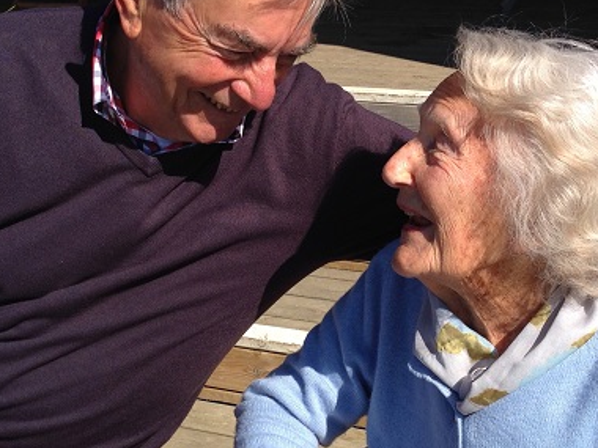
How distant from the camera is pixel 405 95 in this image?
423cm

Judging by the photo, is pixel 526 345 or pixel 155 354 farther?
pixel 155 354

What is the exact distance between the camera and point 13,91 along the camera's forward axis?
5.12ft

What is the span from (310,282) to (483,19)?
2.79 m

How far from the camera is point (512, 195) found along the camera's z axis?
1315 mm

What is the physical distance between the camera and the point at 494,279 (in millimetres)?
1382

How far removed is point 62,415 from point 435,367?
572 mm

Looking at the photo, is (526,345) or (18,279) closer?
(526,345)

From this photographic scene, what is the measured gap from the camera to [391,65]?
4843mm

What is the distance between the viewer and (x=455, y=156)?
1.37 m

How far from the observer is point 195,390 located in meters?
1.76

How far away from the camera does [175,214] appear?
5.24ft

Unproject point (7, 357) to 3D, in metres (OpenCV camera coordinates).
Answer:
(-0.42, 0.19, 1.62)

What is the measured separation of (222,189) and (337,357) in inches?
11.6

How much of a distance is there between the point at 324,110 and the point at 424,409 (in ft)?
1.57

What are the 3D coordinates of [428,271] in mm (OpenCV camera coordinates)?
(161, 58, 1374)

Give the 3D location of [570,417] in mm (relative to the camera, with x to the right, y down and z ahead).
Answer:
(324, 231, 1314)

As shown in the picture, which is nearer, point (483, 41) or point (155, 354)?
point (483, 41)

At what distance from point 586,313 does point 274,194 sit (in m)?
0.53

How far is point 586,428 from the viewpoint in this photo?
1.30 metres

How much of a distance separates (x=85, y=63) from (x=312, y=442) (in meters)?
0.64
